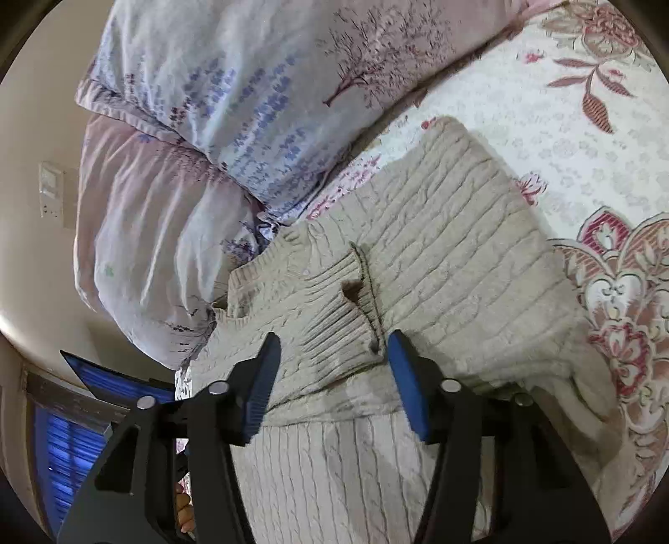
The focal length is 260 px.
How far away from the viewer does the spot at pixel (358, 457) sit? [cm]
11.5 centimeters
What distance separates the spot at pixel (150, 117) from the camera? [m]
0.210 meters
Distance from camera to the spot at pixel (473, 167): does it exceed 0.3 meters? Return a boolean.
False
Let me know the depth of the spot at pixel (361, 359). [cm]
13.1 centimeters
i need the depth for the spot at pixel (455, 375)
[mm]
90 millimeters
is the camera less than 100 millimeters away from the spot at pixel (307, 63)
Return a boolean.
False
